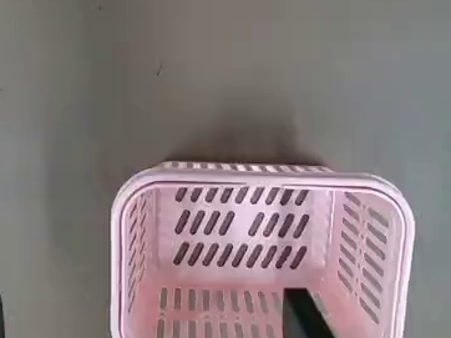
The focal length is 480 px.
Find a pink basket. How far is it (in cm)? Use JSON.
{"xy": [212, 238], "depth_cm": 59.9}
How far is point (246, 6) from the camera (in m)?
0.56
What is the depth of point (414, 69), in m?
0.56
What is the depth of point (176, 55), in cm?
56.7
